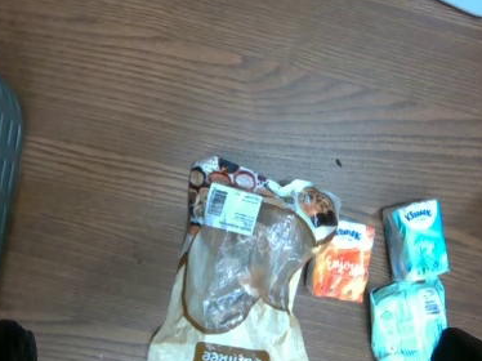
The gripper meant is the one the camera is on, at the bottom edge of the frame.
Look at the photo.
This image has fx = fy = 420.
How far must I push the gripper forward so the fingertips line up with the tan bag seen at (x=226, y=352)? 205mm.
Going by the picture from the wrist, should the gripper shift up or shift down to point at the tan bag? Down.
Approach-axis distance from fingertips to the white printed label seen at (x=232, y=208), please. 264mm.
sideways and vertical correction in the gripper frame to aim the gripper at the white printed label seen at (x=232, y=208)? 2mm right / 102mm down.
